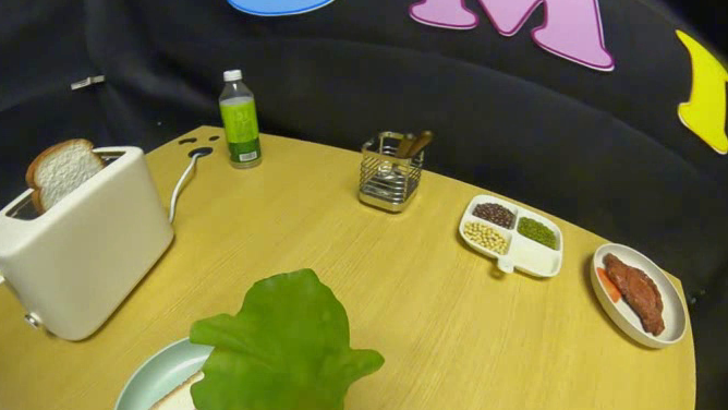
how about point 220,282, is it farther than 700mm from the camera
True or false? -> false
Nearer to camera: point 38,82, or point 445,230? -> point 445,230
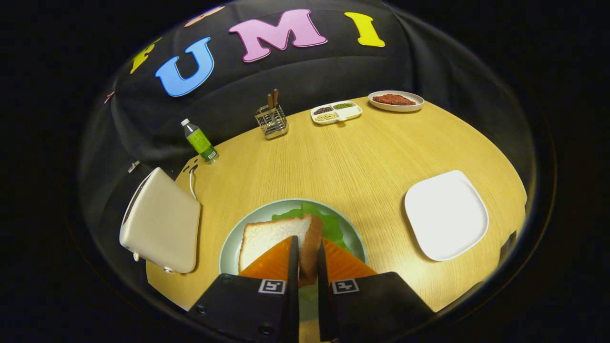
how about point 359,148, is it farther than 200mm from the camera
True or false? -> true
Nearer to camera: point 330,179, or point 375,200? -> point 375,200
